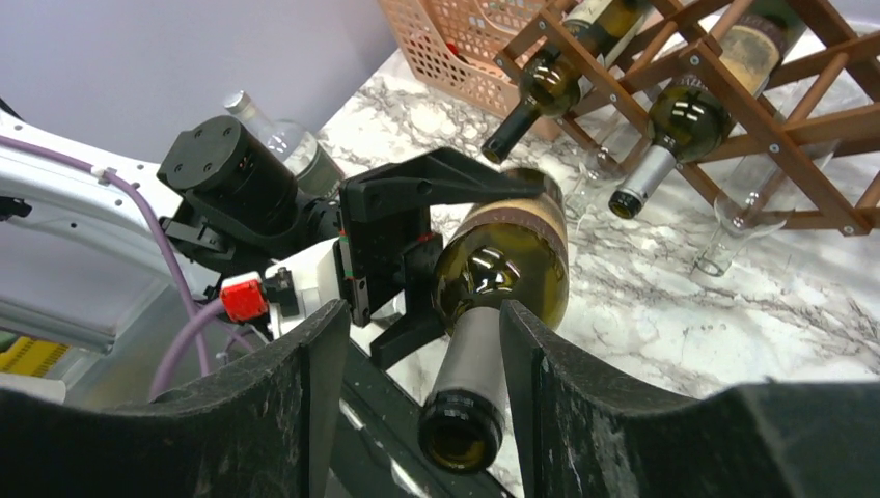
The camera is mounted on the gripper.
Which way, left or right, should you tell someone standing in front of the camera and facing it to turn so the rack at <774, 137> is straight ahead?
(A) left (B) right
Answer: (A)
With x increasing to the right across the image, is the x-coordinate of the brown label at <532, 213> less than that of the dark green bottle at <691, 123>?
(A) yes (B) no
Answer: (A)
From which side should air be blown at the dark green bottle at <691, 123> to move it toward the photo's middle, left or right?
(A) right (B) left
Answer: (A)
Would an arrow drawn from the gripper pointing away from the brown label at <532, 213> aim to the left or right?
(A) left (B) right
Answer: (A)
